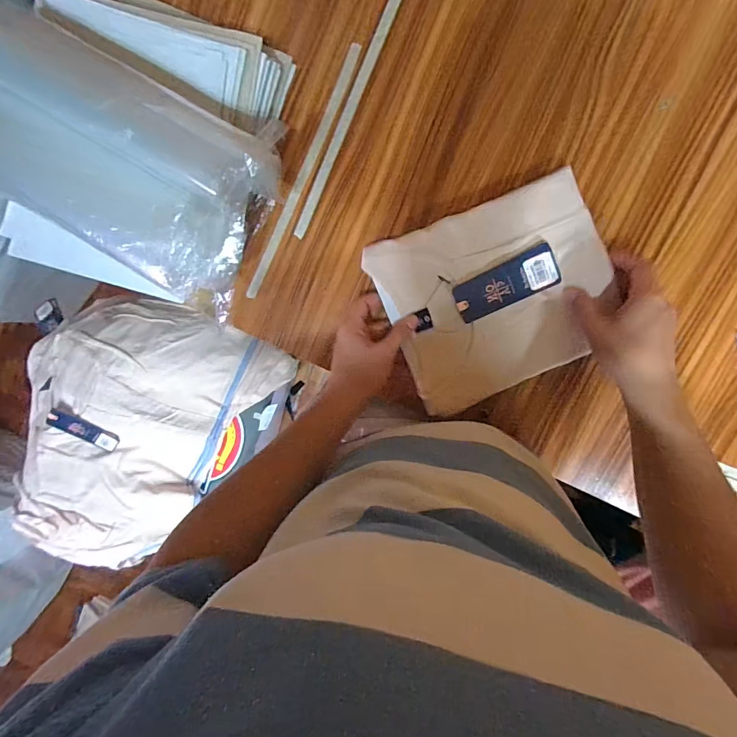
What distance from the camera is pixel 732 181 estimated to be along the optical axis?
453 mm

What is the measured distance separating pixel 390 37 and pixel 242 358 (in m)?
0.582

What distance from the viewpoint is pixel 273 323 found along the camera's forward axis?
0.525 meters

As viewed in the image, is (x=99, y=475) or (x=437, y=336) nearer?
(x=437, y=336)

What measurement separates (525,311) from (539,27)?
1.035 ft

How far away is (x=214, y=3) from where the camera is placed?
460mm

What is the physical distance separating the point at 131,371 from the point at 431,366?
1.921 feet

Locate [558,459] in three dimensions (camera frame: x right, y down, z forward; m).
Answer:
(0.246, 0.117, 0.522)

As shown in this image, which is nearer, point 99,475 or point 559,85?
point 559,85

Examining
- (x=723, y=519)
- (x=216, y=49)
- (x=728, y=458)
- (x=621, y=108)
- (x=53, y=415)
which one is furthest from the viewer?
(x=53, y=415)

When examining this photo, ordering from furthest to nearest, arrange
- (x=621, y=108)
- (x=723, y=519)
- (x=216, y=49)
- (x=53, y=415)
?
(x=53, y=415), (x=621, y=108), (x=216, y=49), (x=723, y=519)

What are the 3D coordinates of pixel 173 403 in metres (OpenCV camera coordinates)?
(-0.374, 0.066, 0.788)

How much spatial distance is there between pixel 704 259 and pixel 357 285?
1.355 ft

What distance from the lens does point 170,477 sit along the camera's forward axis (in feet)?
2.727

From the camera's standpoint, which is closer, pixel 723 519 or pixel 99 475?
pixel 723 519

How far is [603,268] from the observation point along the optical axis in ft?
1.483

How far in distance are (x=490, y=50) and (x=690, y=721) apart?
1.932 feet

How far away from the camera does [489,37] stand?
0.452 meters

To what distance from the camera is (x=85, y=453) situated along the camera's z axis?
767 mm

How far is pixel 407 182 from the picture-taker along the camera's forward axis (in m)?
0.483

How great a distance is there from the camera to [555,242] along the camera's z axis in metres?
0.456

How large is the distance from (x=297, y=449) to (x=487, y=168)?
15.28 inches

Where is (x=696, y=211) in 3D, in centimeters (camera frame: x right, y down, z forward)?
(38.1, -18.3, 46.1)
